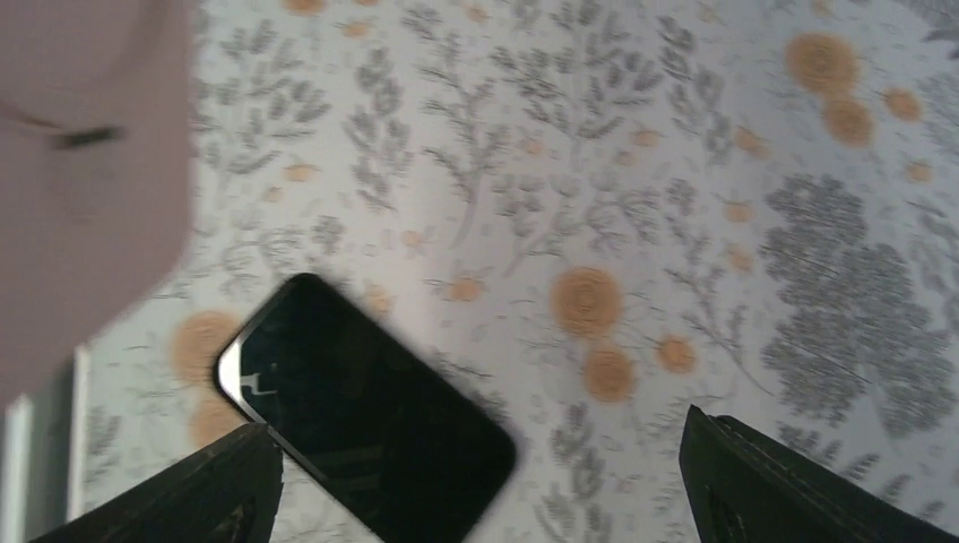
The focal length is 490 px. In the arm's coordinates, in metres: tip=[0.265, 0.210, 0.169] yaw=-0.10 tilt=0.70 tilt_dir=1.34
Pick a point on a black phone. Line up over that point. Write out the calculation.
Black phone: pixel (397, 444)
Where the gripper would land: (463, 418)
Offset right in the image ~ -0.032 m
Offset up in the image ~ -0.012 m
Image right, in the arm's axes = (cos(yaw), sin(yaw)) = (cos(-0.10), sin(-0.10)) = (0.995, -0.100)
Image up, in the arm's axes = (-sin(yaw), cos(yaw)) = (0.100, 0.995)
Move = offset right * image right + offset up * image up = -0.032 * (0.995, -0.100) + (-0.012) * (0.100, 0.995) = (-0.033, -0.009) m
Goal = tip + move = (0.265, 0.210) + (-0.033, -0.009) = (0.232, 0.201) m
Length of the move = sqrt((-0.033)**2 + (-0.009)**2) = 0.034 m
Lined up already (within 0.02 m)? 0.034 >= 0.02, so no
